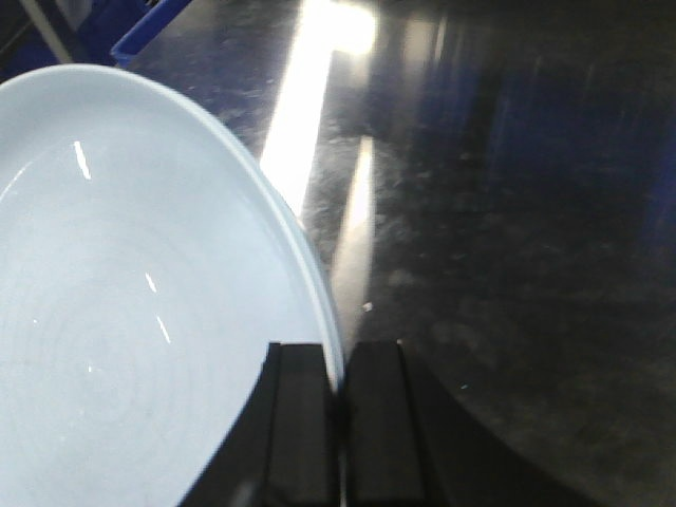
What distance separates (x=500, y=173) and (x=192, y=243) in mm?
306

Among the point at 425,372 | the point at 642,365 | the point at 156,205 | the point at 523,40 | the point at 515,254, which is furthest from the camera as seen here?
the point at 523,40

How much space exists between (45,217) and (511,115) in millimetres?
379

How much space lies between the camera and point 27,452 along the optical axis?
16.7 cm

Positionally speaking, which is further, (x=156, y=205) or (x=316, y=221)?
(x=316, y=221)

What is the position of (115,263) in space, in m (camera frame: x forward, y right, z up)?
(0.161, -0.068, -0.008)

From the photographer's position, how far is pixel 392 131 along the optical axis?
44.8 centimetres

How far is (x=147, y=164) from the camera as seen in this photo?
0.510ft

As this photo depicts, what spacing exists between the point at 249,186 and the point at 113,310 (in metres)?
0.066

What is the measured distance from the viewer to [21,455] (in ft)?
0.548

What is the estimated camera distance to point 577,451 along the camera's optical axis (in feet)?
0.851

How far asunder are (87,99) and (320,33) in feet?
1.402

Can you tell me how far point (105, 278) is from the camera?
0.162 metres

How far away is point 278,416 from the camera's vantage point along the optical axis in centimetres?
8.8

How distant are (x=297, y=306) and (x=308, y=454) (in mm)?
63

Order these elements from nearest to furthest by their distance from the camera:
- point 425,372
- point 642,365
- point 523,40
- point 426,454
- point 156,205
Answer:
point 426,454
point 425,372
point 156,205
point 642,365
point 523,40

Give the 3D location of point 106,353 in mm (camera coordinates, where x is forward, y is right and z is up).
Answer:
(161, -71, -36)

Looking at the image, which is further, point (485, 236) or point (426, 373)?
point (485, 236)

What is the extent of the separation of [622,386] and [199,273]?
0.776ft

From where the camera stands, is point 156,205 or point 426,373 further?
point 156,205

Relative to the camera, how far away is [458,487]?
6.6 centimetres

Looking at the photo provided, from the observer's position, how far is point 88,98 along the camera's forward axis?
0.152 metres

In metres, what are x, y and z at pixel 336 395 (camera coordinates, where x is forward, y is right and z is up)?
(0.098, 0.000, -0.030)
